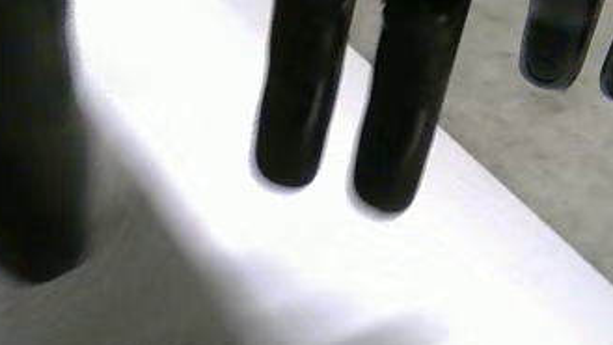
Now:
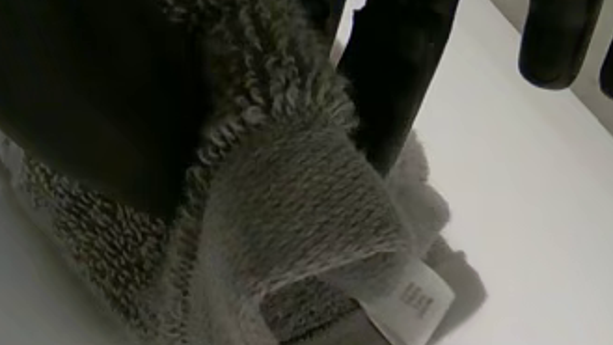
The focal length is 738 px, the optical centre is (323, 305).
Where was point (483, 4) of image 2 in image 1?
[558, 251]
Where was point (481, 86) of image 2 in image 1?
out of view
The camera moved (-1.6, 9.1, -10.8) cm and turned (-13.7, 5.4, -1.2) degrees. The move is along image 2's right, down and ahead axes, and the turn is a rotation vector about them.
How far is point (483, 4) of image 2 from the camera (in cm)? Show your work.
Match in image 1: (558, 251)
Lens distortion: small
Corrected for the turn = (558, 251) rotated by (13.7, -5.4, 1.2) degrees = (495, 75)
Parallax in y = 75 - 4 = 71 px
Pixels from centre = 75 - 305 = -230 px
Depth = (focal length * move down - pixels from centre * move ahead) / parallax = (738 * 9.1 - (-230) * (-10.8)) / 71 = (6715.8 - 2484) / 71 = 4231.8 / 71 = 59.6 cm
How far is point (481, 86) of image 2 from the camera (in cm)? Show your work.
Match in image 1: out of view, so can't triangulate
Depth by eye ≈ 46.0 cm
